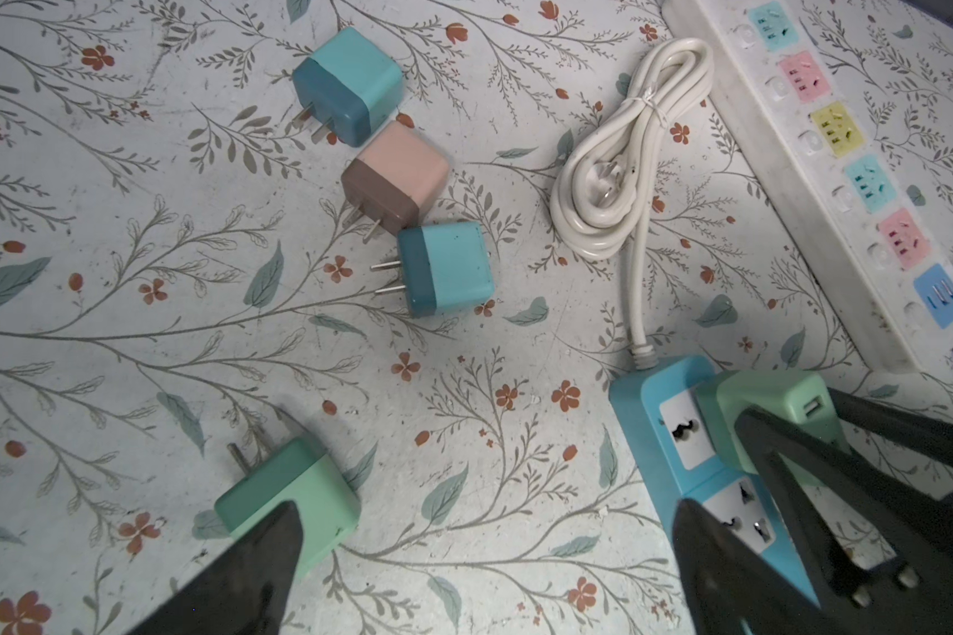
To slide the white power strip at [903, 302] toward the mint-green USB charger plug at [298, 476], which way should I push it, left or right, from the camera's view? left
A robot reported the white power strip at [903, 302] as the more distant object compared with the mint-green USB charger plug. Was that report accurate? yes
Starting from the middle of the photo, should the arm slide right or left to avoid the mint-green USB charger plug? right
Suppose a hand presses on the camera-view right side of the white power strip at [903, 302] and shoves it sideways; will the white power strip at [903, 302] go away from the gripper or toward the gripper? toward the gripper
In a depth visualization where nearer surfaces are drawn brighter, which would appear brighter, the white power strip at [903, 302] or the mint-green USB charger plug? the mint-green USB charger plug
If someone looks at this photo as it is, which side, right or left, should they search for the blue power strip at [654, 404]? right
